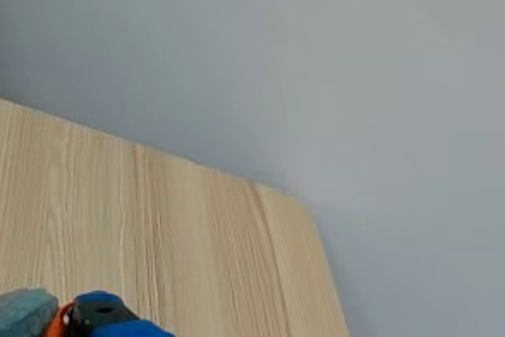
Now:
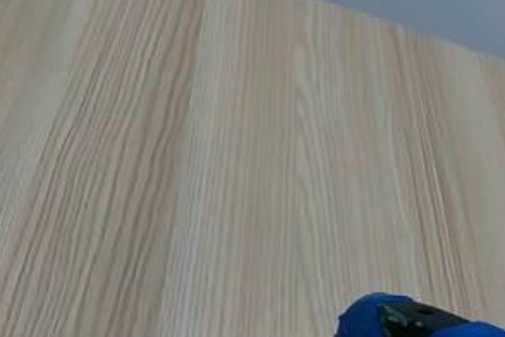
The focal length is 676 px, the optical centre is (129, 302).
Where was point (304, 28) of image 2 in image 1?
[60, 151]
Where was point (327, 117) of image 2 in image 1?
[72, 231]
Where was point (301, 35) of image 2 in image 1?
[56, 157]
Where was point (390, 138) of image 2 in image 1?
[122, 246]
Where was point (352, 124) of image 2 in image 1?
[92, 236]
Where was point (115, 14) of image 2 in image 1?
out of view
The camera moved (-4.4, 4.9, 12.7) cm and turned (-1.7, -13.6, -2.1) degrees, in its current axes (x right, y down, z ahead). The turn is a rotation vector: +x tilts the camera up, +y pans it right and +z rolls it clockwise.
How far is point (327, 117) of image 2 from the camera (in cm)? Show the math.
Match in image 1: (72, 231)
Lens distortion: small
With the camera's turn undone = (72, 231) rotated by (1.7, 13.6, 2.1) degrees = (237, 211)
Shift in y = 211 - 117 = 94 px
Pixels from centre = 211 - 302 = -91 px
Depth = (focal length · move down - pixels from centre · move ahead) / shift = (676 · 4.9 - (-91) · 12.7) / 94 = (3312.4 - (-1155.7)) / 94 = 4468.1 / 94 = 47.5 cm
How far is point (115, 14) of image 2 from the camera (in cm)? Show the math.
Match in image 1: out of view, so can't triangulate
Depth ≈ 48.3 cm
